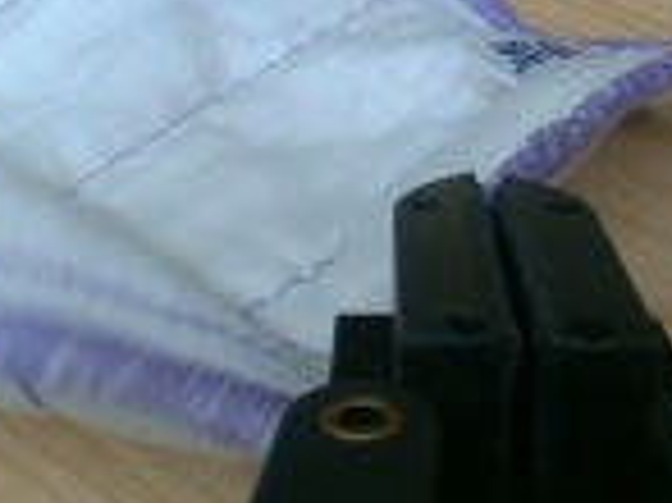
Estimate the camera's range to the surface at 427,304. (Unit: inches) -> 3 inches
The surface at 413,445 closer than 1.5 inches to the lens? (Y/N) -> N
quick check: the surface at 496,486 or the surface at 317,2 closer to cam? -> the surface at 496,486
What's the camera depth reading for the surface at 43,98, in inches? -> 7 inches
